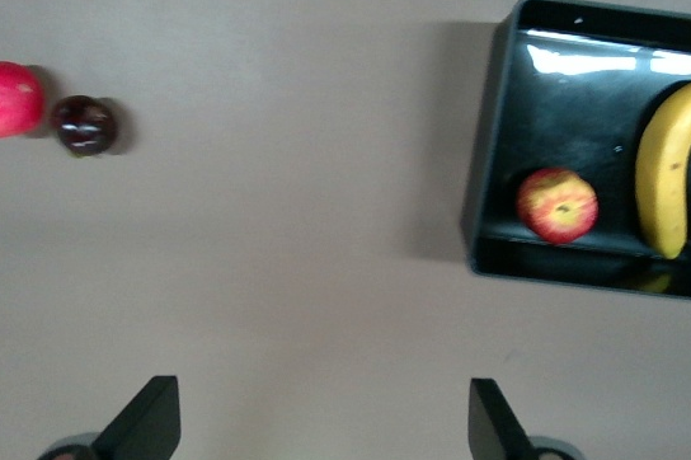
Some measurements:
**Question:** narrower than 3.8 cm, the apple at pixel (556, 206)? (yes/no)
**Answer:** No.

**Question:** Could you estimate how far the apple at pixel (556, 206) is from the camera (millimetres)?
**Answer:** 462

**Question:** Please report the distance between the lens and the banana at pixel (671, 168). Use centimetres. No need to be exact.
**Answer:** 47

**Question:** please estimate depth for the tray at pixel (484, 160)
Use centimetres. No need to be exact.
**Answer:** 43

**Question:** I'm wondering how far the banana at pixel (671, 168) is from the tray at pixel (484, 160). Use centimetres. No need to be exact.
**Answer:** 20

